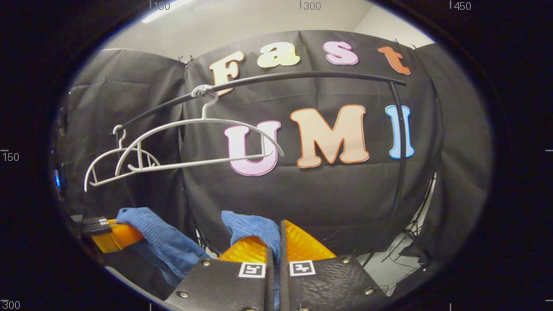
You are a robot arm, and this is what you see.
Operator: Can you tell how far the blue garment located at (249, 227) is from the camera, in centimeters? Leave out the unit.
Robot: 11.3
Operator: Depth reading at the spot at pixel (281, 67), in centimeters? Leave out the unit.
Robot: 66.3
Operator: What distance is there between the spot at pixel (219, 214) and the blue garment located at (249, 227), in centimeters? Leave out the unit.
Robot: 85.6
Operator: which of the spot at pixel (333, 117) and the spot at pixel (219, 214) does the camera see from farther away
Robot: spot at pixel (219, 214)
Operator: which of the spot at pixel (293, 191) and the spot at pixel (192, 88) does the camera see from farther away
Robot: spot at pixel (192, 88)
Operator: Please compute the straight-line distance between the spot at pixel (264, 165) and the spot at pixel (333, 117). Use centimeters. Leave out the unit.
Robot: 43.6
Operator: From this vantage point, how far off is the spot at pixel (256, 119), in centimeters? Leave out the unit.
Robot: 74.6
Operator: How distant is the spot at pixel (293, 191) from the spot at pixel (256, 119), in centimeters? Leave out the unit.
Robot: 46.1
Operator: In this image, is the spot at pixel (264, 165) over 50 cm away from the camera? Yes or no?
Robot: Yes
